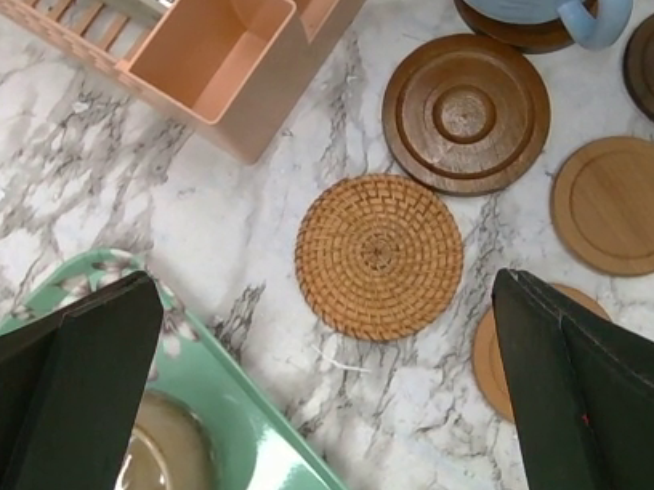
### What is the depth value of pixel x=217, y=265?
(1) 0.419 meters
(2) 0.153 meters
(3) 0.693 meters
(4) 0.253 meters
(1)

### Where along the depth axis is pixel x=520, y=461, counting from the camera?
(1) 0.270 meters
(2) 0.192 meters
(3) 0.379 meters
(3)

### In this picture, how far from the camera is pixel x=342, y=485?
(1) 0.237 meters
(2) 0.151 meters
(3) 0.374 meters
(4) 0.589 meters
(3)

